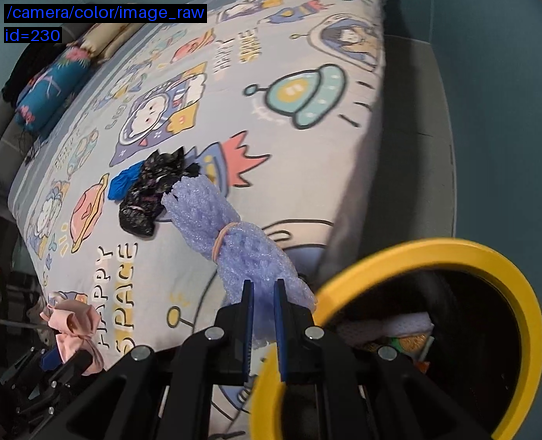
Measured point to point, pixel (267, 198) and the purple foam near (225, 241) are 14.8 cm apart.
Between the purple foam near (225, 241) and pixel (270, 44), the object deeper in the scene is pixel (270, 44).
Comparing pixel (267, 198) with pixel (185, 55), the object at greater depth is pixel (185, 55).
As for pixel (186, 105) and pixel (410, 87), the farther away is pixel (410, 87).
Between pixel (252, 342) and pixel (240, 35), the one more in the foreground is pixel (252, 342).
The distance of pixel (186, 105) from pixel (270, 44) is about 23.0 cm.
